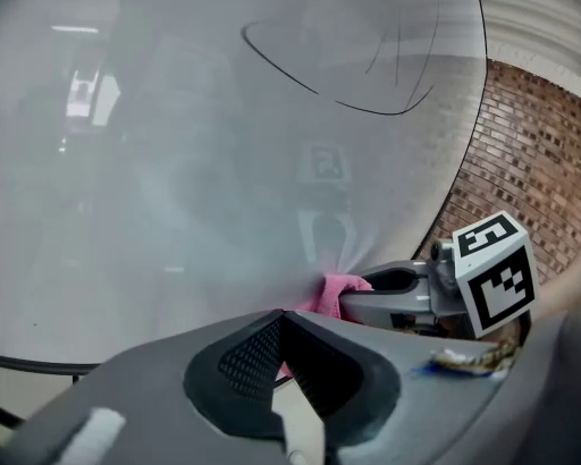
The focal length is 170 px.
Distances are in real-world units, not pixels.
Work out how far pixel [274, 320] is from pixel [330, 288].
That's roughly 104 millimeters.

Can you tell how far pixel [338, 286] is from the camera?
The depth is 184 millimeters.

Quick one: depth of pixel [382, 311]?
I'd say 150 millimeters.

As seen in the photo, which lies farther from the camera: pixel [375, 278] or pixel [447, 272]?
That's pixel [375, 278].

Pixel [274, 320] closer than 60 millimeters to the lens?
No.

